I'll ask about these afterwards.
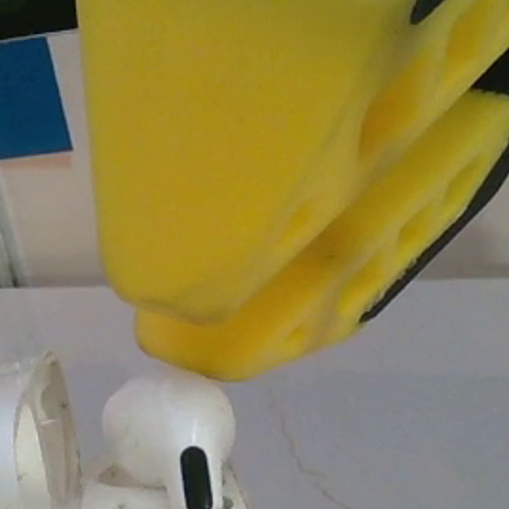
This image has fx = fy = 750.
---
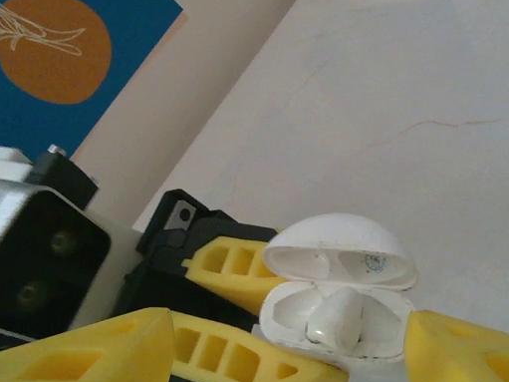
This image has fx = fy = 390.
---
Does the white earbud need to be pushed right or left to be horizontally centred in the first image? right
